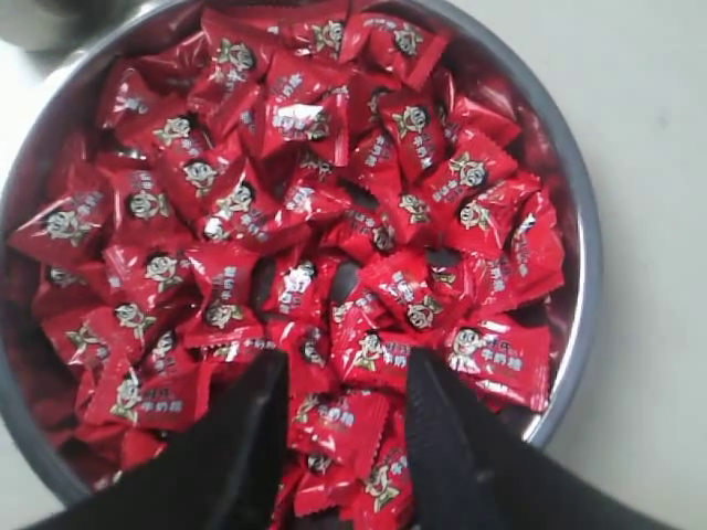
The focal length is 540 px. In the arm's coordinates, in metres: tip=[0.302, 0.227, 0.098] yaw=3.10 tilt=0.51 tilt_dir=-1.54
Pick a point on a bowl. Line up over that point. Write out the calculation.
Bowl: pixel (489, 71)
Going straight down, the gripper lands at: (353, 359)
Error right in the picture ≈ 0.053 m
Error up in the picture ≈ 0.118 m
Picture right, in the arm's axes = (cos(yaw), sin(yaw)) = (cos(3.10), sin(3.10)) = (-0.999, 0.042)
Picture up, in the arm's axes = (-sin(yaw), cos(yaw)) = (-0.042, -0.999)
Move = error right * picture right + error up * picture up = 0.053 * (-0.999, 0.042) + 0.118 * (-0.042, -0.999) = (-0.058, -0.116) m
Goal = tip + move = (0.302, 0.227) + (-0.058, -0.116) = (0.244, 0.111) m
Length of the move = sqrt((-0.058)^2 + (-0.116)^2) = 0.130 m
Lined up before the move (within 0.02 m)? 0.130 >= 0.02, so no
